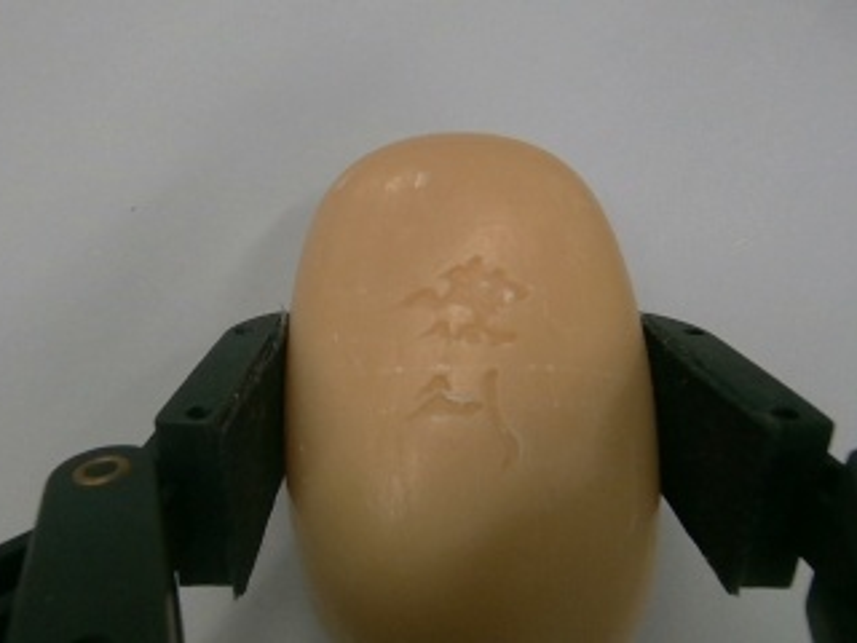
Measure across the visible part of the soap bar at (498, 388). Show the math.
Real size ≈ 5.3 cm
Edge pixels: (287, 388), (649, 388)
Size in pixels = 649 − 287 = 362 px
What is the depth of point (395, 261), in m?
0.084
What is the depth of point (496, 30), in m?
0.156
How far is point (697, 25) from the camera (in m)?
0.155
